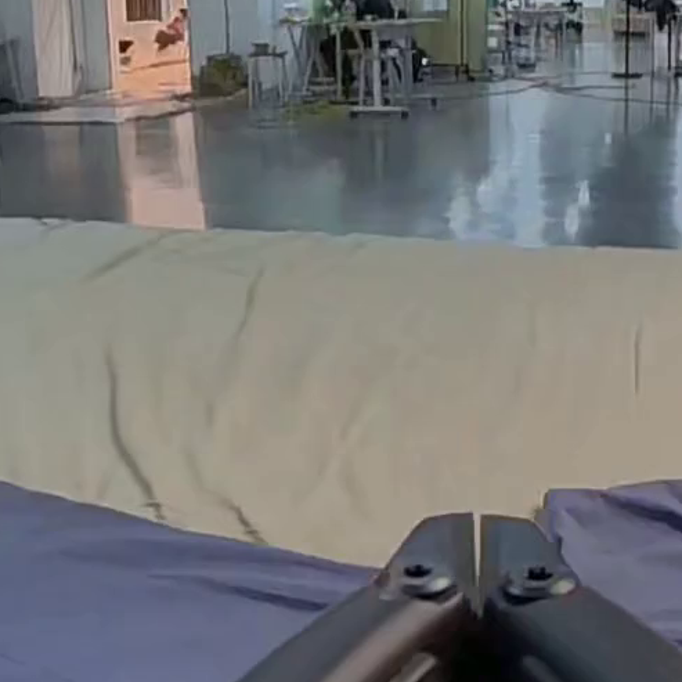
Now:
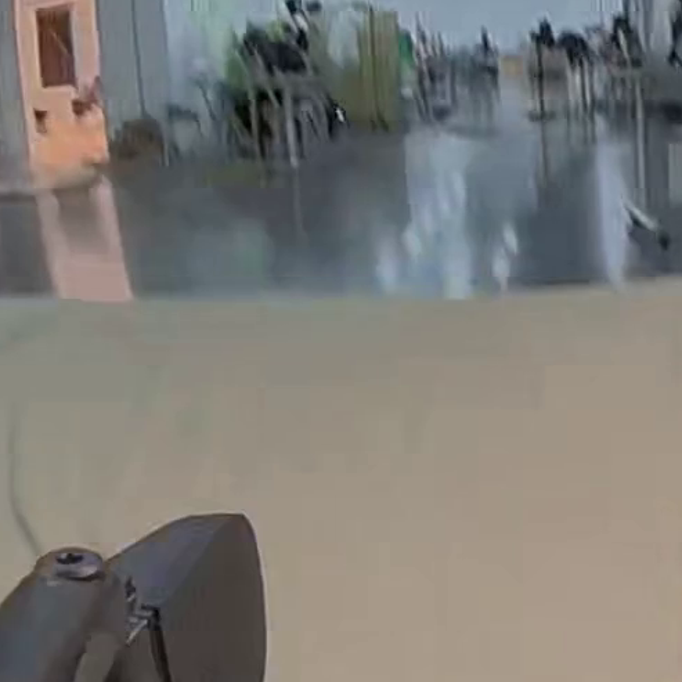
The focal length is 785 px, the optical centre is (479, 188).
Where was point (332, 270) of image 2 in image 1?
[405, 214]
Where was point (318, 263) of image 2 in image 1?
[393, 207]
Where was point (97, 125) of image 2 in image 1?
[181, 58]
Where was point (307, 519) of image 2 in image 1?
[415, 461]
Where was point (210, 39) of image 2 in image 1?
out of view
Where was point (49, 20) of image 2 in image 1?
out of view
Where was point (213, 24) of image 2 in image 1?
out of view
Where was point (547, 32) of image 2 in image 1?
out of view
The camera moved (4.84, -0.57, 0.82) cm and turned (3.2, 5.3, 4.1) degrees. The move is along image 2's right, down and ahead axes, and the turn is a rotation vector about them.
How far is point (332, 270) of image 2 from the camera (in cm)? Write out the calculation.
Same point in image 1: (405, 214)
Lens distortion: small
With the camera's turn undone = (405, 214) rotated by (-3.2, -5.3, -4.1) degrees = (334, 267)
Shift in y = 267 − 270 = -3 px, too small to triangulate
Depth ≈ 334.4 cm
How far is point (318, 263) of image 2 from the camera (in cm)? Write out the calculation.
Same point in image 1: (393, 207)
Lens distortion: small
With the camera's turn undone = (393, 207) rotated by (-3.2, -5.3, -4.1) degrees = (321, 260)
Shift in x = 321 − 318 = 3 px, too small to triangulate
Depth ≈ 346.5 cm
